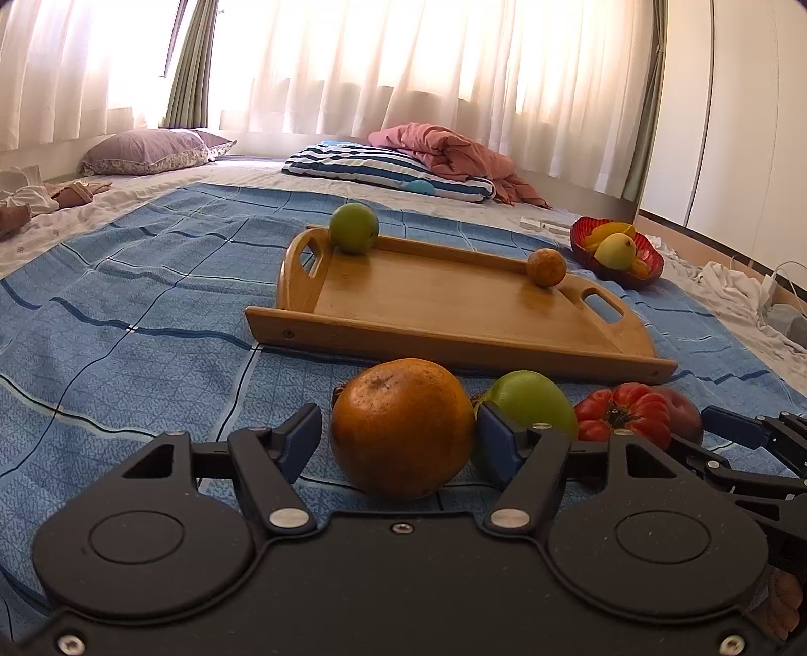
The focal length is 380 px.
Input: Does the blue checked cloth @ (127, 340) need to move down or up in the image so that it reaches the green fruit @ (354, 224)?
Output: Up
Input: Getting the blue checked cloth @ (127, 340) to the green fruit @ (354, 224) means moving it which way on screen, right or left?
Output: Right
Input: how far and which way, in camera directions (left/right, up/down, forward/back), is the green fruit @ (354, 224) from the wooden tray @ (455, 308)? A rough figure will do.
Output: Left 103 mm, up 96 mm, forward 58 mm
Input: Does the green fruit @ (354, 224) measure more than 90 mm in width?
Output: No
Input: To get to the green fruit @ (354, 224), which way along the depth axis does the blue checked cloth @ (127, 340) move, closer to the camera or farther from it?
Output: Farther
